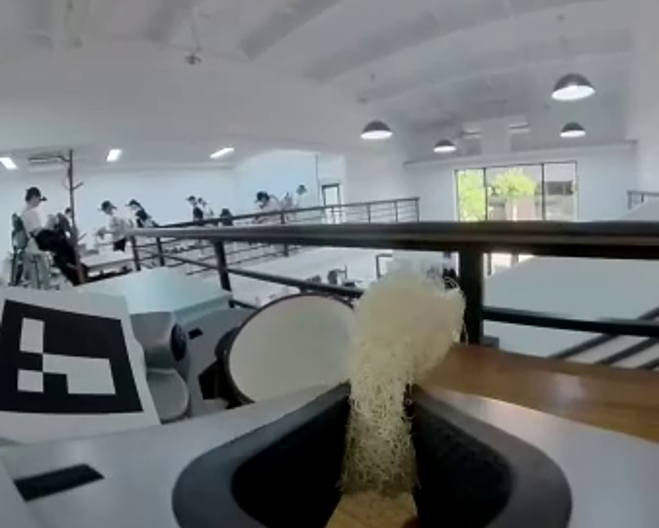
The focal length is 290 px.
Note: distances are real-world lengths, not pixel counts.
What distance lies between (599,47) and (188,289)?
206.51 inches

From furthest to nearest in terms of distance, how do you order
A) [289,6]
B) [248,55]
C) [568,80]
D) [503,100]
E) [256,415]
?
[503,100], [248,55], [289,6], [568,80], [256,415]

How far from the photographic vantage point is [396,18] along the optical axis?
2.786 meters

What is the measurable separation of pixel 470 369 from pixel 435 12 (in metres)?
3.867

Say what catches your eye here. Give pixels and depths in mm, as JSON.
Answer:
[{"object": "pale loofah sponge", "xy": [396, 373], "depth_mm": 97}]

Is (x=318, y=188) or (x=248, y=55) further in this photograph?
(x=318, y=188)

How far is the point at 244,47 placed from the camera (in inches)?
128.51

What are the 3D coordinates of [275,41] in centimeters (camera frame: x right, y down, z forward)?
(-77.8, -277.4, 321.0)

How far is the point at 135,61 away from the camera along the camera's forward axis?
2.751 m

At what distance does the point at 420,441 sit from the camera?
0.087 meters

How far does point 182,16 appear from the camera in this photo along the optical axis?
2.476 meters

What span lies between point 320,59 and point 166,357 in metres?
4.516

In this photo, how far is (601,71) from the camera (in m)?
2.650

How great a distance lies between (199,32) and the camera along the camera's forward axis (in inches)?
110.99

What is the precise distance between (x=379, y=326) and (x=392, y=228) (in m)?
0.703

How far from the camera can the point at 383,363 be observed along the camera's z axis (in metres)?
0.099

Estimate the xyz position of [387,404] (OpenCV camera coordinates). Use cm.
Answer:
(1.8, 4.7, 9.3)

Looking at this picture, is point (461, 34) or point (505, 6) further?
point (461, 34)
